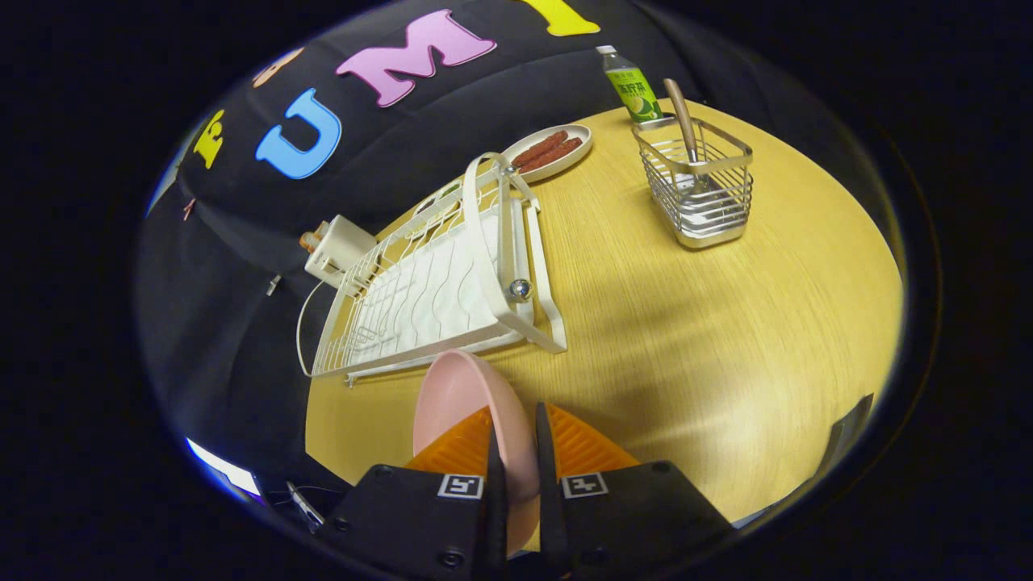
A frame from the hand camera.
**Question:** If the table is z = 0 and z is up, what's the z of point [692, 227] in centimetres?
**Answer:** around 2cm

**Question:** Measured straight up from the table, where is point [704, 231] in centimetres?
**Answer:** around 2cm

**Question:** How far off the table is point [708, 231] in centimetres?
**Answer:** around 2cm

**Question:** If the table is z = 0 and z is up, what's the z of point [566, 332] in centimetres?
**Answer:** around 0cm

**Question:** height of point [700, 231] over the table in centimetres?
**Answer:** around 2cm

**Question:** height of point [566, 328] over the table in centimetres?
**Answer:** around 0cm

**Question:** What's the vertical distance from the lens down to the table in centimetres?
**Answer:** around 21cm

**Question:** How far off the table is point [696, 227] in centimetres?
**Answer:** around 2cm

